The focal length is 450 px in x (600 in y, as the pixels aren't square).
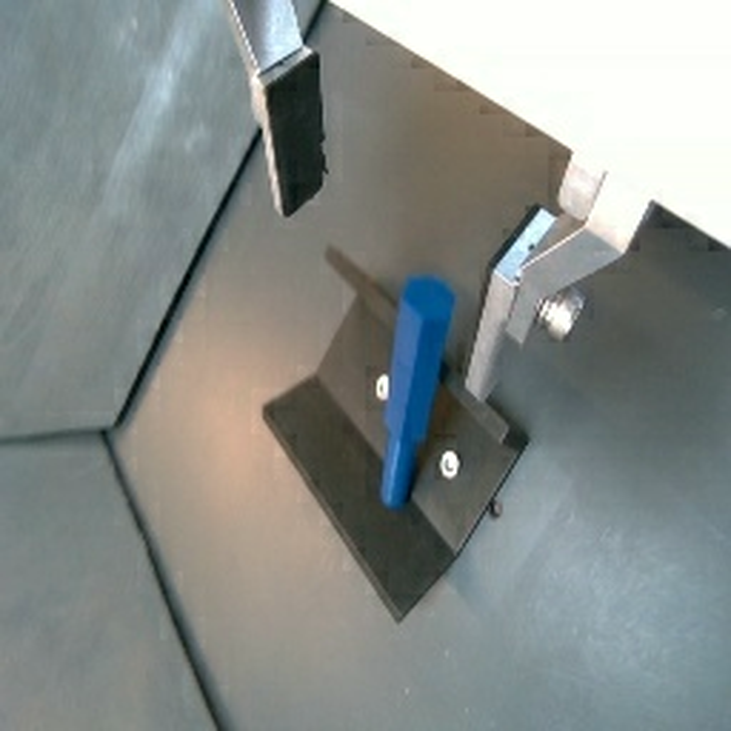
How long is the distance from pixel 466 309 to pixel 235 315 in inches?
7.03

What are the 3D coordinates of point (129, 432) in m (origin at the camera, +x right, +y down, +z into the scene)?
(-0.198, 0.044, 0.385)

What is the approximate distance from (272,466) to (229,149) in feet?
0.62

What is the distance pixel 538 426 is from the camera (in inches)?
8.73

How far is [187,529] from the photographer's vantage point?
0.33m

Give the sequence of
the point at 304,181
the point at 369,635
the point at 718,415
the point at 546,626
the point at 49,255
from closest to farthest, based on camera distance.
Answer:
the point at 304,181, the point at 718,415, the point at 546,626, the point at 369,635, the point at 49,255

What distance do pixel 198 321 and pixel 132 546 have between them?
0.466ft

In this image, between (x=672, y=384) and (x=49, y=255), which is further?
(x=49, y=255)

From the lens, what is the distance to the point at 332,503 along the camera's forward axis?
233mm

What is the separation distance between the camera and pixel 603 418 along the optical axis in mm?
208

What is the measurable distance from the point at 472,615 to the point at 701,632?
0.308 feet

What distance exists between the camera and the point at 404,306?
173 mm

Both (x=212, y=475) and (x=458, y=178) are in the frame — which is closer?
(x=458, y=178)

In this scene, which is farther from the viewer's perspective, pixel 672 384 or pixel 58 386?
pixel 58 386

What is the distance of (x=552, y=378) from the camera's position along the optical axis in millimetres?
222

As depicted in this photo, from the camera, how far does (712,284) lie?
0.636ft

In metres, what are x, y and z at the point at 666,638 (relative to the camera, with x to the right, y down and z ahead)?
(0.130, 0.086, 0.185)

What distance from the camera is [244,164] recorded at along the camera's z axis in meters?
0.36

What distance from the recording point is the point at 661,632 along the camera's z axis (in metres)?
0.19

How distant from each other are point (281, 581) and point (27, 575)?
0.20 metres

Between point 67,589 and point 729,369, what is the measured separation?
413 mm

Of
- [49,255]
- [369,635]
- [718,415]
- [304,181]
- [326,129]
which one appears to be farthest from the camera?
[49,255]

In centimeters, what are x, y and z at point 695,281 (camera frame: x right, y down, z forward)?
(15.1, -2.8, 19.7)
